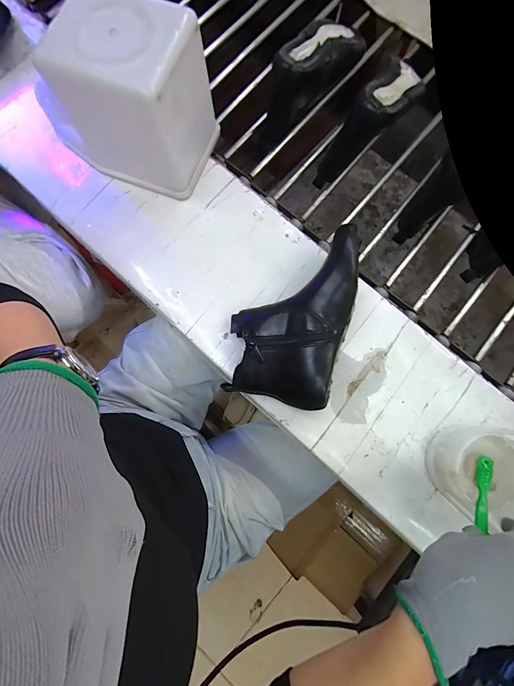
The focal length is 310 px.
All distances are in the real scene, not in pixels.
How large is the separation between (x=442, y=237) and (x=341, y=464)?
1.891 ft

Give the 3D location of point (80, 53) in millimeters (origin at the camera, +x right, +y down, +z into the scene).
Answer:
(-192, -315, 338)

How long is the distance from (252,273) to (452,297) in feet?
1.510

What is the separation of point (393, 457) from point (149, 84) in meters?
0.522

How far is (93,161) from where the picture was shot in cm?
46.7

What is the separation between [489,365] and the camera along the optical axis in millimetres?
633

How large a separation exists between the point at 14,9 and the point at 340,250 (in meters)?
0.766

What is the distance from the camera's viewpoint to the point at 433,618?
0.232 meters

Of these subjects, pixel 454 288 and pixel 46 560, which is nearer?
pixel 46 560

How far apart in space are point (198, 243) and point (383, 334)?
0.299m

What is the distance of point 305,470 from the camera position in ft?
1.620

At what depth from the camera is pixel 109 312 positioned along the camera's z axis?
1.235m

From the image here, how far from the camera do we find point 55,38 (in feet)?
1.131

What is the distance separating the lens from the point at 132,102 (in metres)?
0.346

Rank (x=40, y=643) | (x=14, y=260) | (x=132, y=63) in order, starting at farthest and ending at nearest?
(x=14, y=260) → (x=132, y=63) → (x=40, y=643)

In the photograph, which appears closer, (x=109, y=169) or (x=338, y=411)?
(x=338, y=411)

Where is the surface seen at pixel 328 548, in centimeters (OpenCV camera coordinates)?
(18.7, 53.4, 80.8)

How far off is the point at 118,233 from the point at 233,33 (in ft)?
1.569

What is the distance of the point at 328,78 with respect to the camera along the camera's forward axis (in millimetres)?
519

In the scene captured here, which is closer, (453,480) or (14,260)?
(453,480)

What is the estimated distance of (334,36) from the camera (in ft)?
1.642

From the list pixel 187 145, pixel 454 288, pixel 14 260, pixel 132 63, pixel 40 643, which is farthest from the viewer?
pixel 454 288

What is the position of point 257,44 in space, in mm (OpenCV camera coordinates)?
(1, -565, 588)
